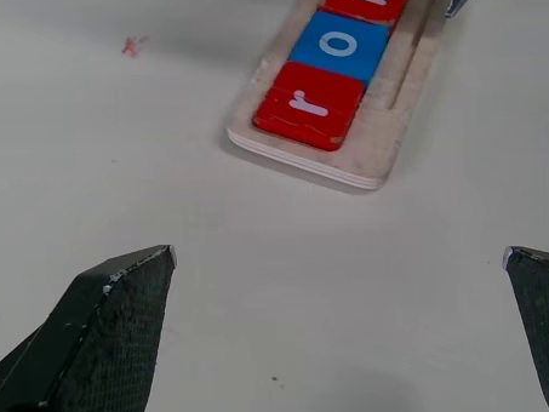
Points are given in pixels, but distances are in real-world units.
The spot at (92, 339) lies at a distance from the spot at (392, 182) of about 11.5 centimetres.
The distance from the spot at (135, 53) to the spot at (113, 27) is 1.8 centimetres.
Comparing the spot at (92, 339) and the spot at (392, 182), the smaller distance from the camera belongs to the spot at (92, 339).
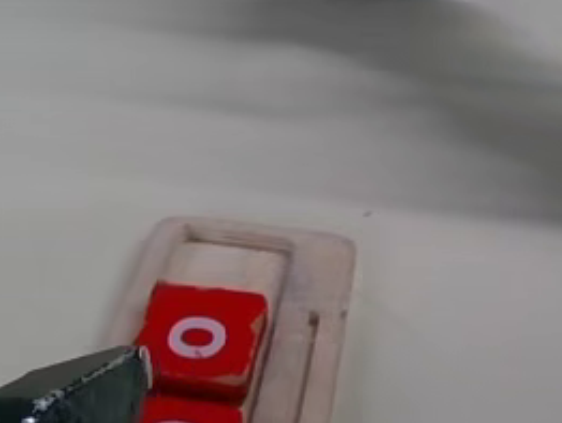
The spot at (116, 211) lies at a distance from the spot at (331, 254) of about 6.5 centimetres.
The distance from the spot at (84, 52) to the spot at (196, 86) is 4.4 centimetres.
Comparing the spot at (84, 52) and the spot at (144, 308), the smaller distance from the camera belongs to the spot at (144, 308).
